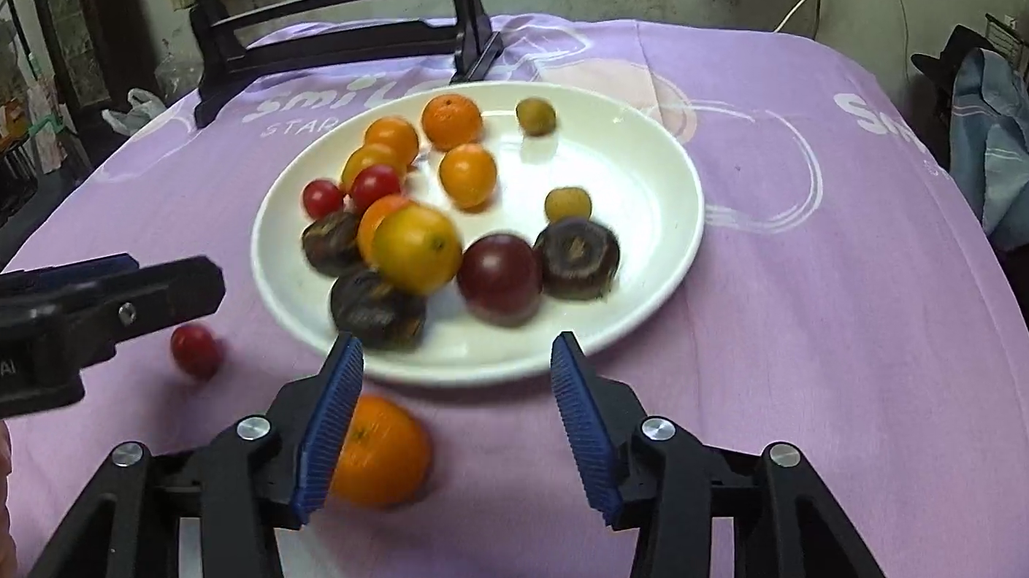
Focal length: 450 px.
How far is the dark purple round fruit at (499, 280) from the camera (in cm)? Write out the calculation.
Physical size ~ 3.9 cm
Edge pixels: (499, 233), (499, 324)
Apparent size = 324 - 233 = 91 px
Distance = focal length * physical size / apparent size = 450 * 3.9 / 91 = 19.3 cm
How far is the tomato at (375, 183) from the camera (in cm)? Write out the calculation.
Physical size ~ 3.0 cm
Edge pixels: (351, 197), (397, 172)
Apparent size = sqrt((397 - 351)**2 + (197 - 172)**2) = 52 px
Distance = focal length * physical size / apparent size = 450 * 3.0 / 52 = 26.0 cm
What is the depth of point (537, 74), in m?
0.40
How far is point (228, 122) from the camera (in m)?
0.46
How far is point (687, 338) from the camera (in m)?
0.19
